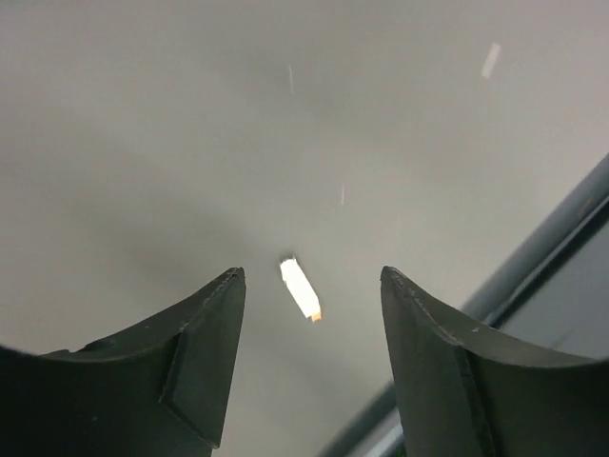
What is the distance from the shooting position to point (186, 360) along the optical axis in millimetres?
82

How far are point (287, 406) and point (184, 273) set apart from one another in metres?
0.159

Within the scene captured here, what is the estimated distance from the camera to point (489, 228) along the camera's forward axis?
0.973 feet

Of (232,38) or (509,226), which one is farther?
(509,226)

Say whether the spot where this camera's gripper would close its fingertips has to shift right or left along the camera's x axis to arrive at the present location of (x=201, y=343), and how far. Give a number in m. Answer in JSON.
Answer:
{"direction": "left", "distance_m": 0.028}

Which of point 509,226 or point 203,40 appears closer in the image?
point 203,40

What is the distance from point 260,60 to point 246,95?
0.084ft

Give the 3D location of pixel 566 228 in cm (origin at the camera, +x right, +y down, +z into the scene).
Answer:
(20.9, 0.0, 29.8)

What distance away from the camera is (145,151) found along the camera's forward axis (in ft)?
0.909

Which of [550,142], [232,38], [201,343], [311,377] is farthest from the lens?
[311,377]

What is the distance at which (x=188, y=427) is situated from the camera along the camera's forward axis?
8.4cm

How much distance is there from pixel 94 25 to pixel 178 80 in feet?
0.211

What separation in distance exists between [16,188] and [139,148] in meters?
0.104

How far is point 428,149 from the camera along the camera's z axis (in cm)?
27.8

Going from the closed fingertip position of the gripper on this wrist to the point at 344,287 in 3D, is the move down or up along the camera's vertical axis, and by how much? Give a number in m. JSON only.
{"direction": "down", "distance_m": 0.029}

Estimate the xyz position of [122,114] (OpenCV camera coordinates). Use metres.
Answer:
(-0.136, -0.083, 0.269)

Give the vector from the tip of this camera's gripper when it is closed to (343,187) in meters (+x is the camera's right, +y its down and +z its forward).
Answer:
(0.026, -0.051, 0.137)

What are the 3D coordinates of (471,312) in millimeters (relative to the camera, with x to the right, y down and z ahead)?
(140, 72, 319)

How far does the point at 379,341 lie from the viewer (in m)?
0.327

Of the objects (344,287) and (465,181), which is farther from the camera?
(344,287)

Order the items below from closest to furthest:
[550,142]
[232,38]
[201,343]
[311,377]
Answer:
[201,343]
[232,38]
[550,142]
[311,377]

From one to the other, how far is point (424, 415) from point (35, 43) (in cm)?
32.3

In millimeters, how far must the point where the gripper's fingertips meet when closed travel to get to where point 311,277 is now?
160

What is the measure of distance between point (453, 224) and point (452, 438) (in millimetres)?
244

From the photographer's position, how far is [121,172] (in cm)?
28.2

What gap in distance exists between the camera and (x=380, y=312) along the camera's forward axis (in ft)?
1.044

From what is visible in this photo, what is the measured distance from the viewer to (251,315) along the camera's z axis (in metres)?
0.319
